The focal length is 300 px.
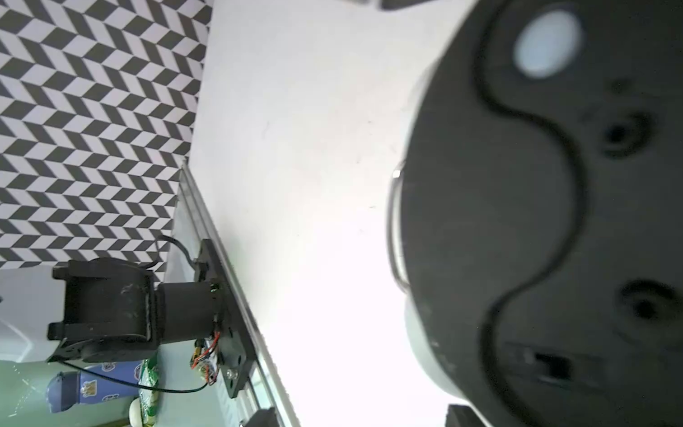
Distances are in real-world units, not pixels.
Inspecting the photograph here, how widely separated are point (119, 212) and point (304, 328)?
0.479 metres

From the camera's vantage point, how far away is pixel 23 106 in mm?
401

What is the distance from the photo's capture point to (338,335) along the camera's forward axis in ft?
0.655

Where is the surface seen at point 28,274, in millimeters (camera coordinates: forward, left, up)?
(237, 258, -47)

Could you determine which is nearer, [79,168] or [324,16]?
[324,16]

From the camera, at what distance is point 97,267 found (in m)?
0.265

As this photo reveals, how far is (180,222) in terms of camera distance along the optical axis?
1.759 ft

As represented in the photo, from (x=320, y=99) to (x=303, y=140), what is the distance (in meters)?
0.032

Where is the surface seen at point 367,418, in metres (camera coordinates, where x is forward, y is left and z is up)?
(0.175, -0.015, -0.115)

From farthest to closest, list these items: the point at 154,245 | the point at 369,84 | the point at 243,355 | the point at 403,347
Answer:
the point at 154,245, the point at 243,355, the point at 369,84, the point at 403,347

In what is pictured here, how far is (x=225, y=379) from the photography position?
0.305 m

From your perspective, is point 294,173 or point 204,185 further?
point 204,185

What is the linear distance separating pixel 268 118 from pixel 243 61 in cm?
9.8

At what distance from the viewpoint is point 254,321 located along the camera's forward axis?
278 millimetres

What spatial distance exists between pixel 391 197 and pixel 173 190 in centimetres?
51.0

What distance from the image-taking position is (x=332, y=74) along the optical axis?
0.220 meters

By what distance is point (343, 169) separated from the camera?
8.11 inches

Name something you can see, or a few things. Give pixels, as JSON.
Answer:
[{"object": "alarm", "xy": [591, 220]}]
